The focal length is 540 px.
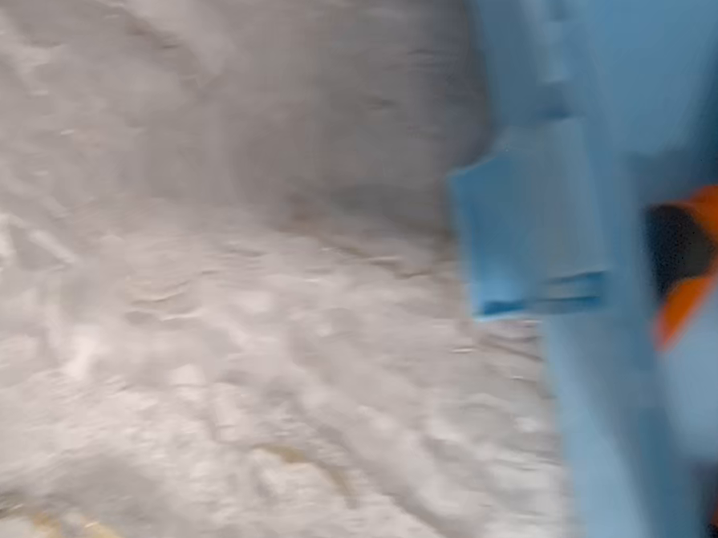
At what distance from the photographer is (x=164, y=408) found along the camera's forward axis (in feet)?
0.63

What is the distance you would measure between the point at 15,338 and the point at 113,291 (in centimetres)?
4.6

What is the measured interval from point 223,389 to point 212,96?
10.5cm

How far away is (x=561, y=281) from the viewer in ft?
0.52

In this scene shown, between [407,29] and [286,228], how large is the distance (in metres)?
0.08

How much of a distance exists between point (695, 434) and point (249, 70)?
0.19 meters

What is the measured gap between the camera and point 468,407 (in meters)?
0.20

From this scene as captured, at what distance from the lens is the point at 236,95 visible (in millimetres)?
205

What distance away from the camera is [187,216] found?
0.20 meters

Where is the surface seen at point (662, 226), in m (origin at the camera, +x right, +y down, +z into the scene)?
(0.093, -0.012, 0.200)

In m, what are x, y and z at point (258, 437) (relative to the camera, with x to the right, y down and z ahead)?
(-0.037, 0.058, 0.193)

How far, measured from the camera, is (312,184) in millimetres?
202

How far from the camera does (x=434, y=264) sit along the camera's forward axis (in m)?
0.20

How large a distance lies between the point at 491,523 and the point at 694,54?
0.531 ft

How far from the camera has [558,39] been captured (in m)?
0.14

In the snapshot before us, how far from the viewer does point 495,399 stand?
0.649 feet

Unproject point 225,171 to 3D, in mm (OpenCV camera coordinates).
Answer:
(-52, -35, 202)

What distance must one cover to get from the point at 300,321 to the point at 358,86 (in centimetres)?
8.4
